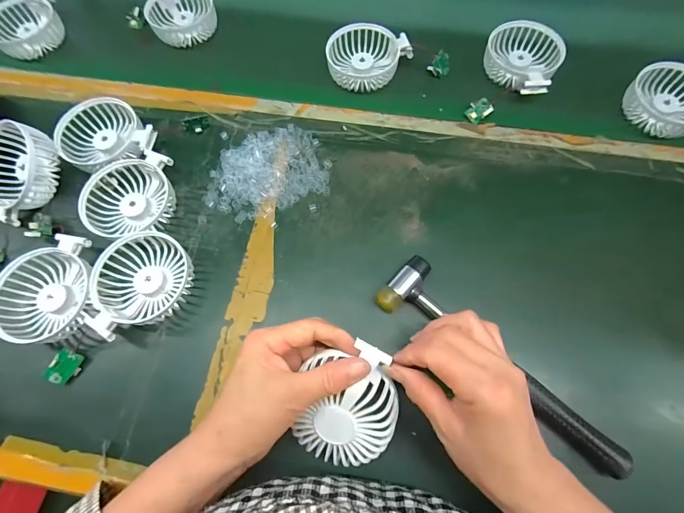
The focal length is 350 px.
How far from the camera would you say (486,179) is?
0.384 metres

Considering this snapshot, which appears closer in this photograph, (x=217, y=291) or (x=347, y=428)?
(x=347, y=428)

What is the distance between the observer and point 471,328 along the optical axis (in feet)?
0.833

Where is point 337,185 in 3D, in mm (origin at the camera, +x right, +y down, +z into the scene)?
(-5, -79, 388)

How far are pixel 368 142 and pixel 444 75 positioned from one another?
0.478 ft

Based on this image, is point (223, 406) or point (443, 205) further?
point (443, 205)

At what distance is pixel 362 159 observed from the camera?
1.298 ft

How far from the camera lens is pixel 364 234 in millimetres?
370

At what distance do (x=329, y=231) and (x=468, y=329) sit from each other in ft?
0.578

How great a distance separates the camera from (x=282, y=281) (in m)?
0.355

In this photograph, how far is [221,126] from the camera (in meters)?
0.416

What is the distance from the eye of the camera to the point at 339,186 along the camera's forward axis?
1.268ft

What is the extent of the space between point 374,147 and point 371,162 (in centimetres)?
2.0

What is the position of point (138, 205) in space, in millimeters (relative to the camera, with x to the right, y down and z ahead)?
(-219, -55, 372)

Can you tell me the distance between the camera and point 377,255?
14.38 inches

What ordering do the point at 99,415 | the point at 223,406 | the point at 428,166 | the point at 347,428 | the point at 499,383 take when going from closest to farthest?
1. the point at 499,383
2. the point at 223,406
3. the point at 347,428
4. the point at 99,415
5. the point at 428,166

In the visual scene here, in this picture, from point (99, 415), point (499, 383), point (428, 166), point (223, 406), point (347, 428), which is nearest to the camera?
point (499, 383)

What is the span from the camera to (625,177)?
1.227ft

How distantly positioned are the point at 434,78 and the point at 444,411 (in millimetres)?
395

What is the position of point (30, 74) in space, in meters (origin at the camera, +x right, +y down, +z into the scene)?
(-0.432, -0.251, 0.480)

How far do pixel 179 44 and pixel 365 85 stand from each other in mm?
267

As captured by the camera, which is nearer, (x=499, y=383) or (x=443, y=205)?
(x=499, y=383)

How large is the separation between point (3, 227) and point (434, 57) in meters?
0.529
